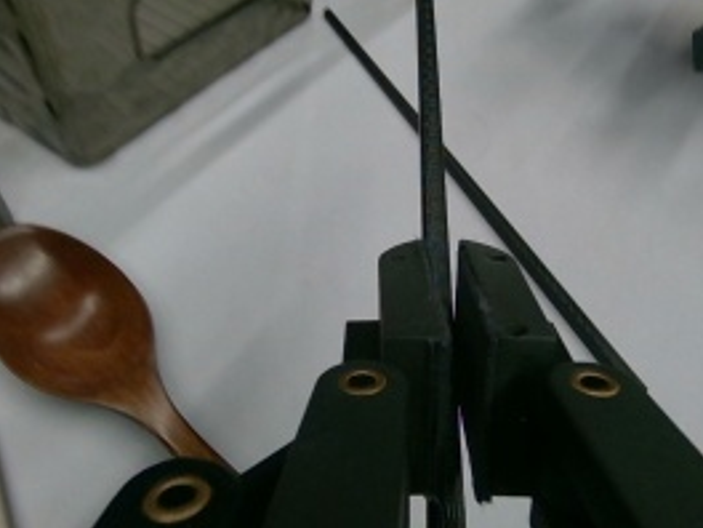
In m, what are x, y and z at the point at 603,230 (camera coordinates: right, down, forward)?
(0.112, -0.015, 0.248)

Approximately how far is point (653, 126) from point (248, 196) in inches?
8.42

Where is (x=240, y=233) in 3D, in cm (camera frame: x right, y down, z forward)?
(-4.2, -1.2, 22.4)

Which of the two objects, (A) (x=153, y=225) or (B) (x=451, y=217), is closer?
(A) (x=153, y=225)

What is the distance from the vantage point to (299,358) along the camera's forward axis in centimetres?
19.9

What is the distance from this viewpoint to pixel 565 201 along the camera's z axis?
25.5 cm

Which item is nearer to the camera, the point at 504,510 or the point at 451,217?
the point at 504,510

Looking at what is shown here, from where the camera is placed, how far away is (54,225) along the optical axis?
21.6cm

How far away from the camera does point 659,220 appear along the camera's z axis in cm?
25.6

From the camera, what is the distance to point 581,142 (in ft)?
0.915

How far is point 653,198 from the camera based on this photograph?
0.264 metres

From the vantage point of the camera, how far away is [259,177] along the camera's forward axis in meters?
0.240

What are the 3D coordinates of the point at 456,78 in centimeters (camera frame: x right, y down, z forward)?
(5.5, -9.6, 29.4)

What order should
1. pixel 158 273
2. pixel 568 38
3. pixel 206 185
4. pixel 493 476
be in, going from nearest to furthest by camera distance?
pixel 493 476
pixel 158 273
pixel 206 185
pixel 568 38

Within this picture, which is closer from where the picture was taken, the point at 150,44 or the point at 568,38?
the point at 150,44

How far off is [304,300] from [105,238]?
0.248ft

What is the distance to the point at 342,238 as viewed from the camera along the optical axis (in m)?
0.229

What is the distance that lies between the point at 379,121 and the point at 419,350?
0.209 meters

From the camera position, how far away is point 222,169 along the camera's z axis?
0.240m

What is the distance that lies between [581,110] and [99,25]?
0.743ft

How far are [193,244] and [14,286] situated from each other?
59 millimetres

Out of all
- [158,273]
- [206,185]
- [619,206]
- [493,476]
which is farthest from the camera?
[619,206]

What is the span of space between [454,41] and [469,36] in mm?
12
